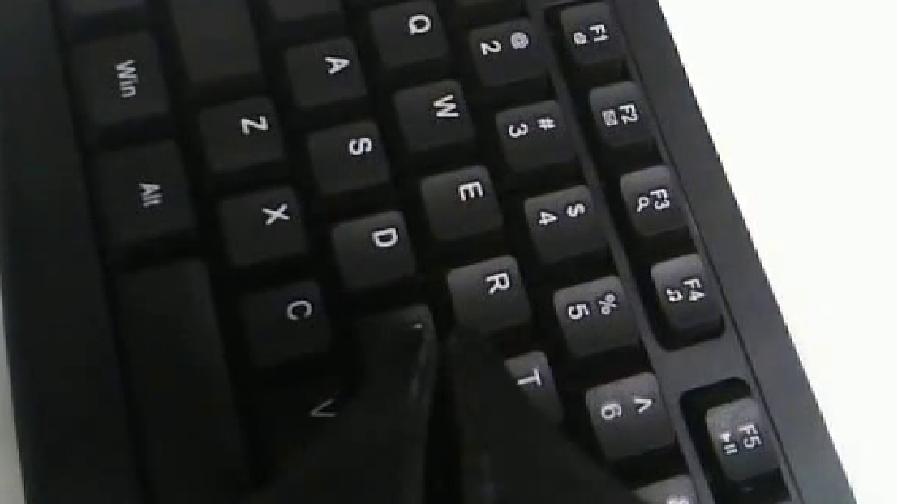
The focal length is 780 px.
Q1. how far is the hand from the keyboard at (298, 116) at the finger tips
Use a full sentence.
A1. The distance separating the keyboard from the fingertips is 69 mm.

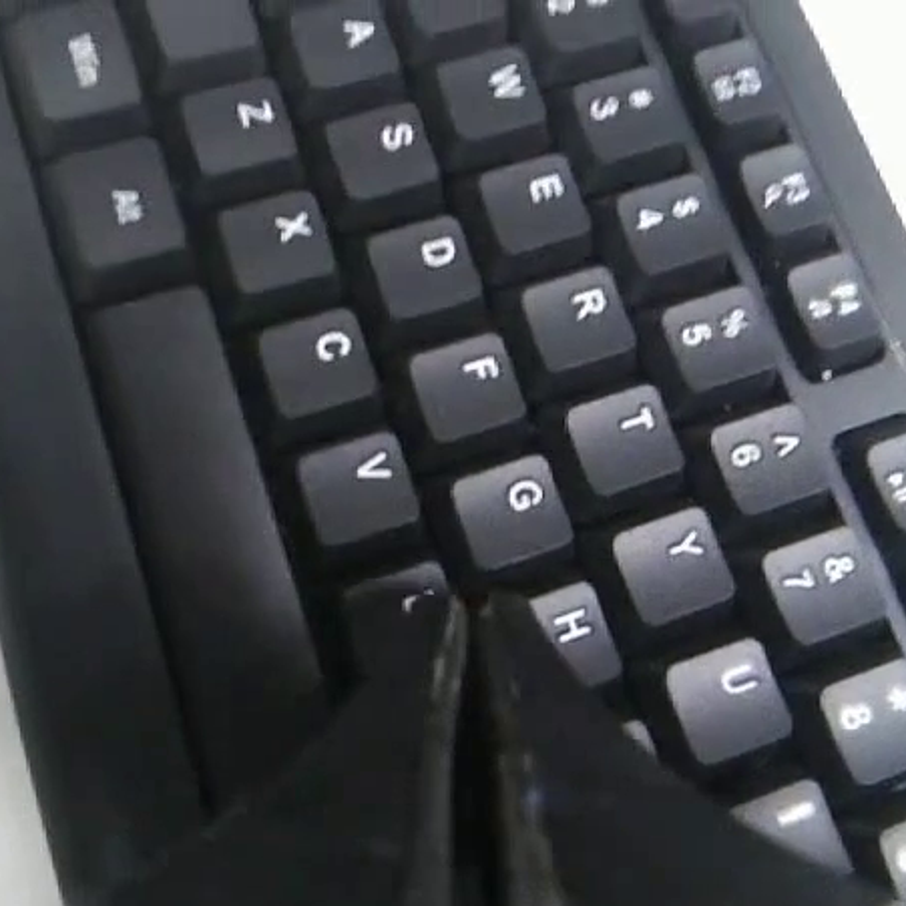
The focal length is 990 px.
Q2. how far is the hand from the keyboard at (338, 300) at the finger tips
Use a full sentence.
A2. The distance separating the keyboard from the fingertips is 62 mm.

